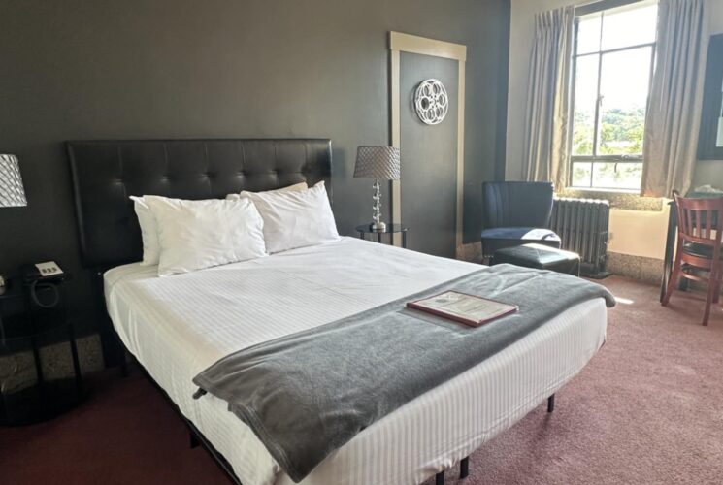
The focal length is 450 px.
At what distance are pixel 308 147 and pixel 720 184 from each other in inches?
131

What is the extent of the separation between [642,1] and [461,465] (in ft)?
13.9

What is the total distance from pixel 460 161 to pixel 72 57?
3369 mm

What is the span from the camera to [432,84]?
4180 millimetres

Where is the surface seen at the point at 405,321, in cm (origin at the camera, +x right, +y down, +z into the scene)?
(16, 29, 162)

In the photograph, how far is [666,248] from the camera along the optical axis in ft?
11.8

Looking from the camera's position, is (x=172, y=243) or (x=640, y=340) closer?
(x=172, y=243)

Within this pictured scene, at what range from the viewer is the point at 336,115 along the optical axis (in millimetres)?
3600

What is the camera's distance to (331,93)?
11.6 ft

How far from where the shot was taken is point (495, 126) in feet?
16.2

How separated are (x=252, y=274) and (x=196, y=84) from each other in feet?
4.40

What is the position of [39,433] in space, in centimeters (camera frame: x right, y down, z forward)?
(-149, 88, 208)

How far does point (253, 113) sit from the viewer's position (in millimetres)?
3127

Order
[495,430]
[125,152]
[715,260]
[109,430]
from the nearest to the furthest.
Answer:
[495,430] < [109,430] < [125,152] < [715,260]

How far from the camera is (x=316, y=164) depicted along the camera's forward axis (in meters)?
3.43

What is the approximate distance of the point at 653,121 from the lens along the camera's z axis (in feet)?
12.7

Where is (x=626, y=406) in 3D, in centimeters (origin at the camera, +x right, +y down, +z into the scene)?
(129, 80, 220)

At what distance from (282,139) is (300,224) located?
729 millimetres

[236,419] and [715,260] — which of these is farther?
[715,260]

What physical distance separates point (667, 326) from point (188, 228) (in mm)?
3223

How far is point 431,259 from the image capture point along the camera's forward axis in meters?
2.61

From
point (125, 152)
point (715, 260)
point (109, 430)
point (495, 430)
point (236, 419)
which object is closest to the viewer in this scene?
point (236, 419)

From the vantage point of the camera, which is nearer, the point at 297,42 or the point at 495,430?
the point at 495,430
